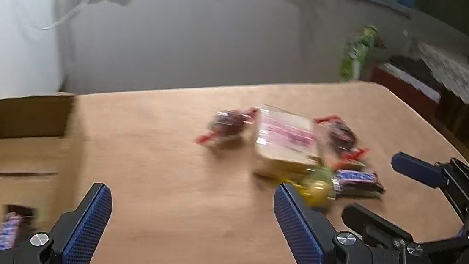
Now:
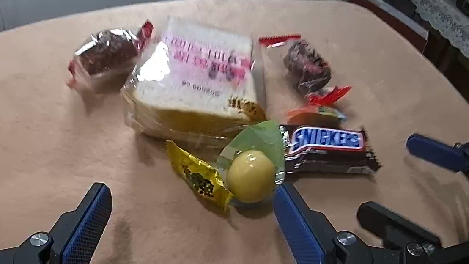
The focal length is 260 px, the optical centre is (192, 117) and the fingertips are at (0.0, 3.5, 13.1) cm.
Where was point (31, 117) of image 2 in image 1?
[176, 161]
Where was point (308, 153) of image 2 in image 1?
[344, 184]
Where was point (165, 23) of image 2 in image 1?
[264, 109]
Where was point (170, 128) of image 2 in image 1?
[276, 170]
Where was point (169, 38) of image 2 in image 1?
[269, 119]
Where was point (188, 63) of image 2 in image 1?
[281, 134]
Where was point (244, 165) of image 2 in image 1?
[315, 187]
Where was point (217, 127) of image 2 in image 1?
[301, 169]
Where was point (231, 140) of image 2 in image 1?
[307, 176]
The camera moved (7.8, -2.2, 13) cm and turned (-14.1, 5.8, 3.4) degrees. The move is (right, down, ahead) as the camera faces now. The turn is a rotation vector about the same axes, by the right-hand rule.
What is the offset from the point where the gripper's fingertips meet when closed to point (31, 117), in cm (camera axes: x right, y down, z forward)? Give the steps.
Same point in image 1: (176, 161)
Lens distortion: too large to triangulate
Depth ~ 17.5 cm
Right of the camera ~ -12.6 cm
Down from the camera ~ 0.0 cm
From the fingertips = (right, down, depth) - fingertips = (-12.6, 0.0, 17.5) - (0.0, 3.5, 13.1) = (-12.6, -3.5, 4.4) cm
Would the fingertips close on that exact spot? no
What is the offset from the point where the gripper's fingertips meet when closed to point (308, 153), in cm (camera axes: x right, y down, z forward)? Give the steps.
Same point in image 1: (344, 184)
Lens distortion: too large to triangulate
Depth ~ 14.7 cm
Right of the camera ~ 7.1 cm
Down from the camera ~ 2.2 cm
From the fingertips = (right, down, depth) - fingertips = (7.1, 2.2, 14.7) - (0.0, 3.5, 13.1) = (7.1, -1.3, 1.6) cm
Would the fingertips close on that exact spot? no
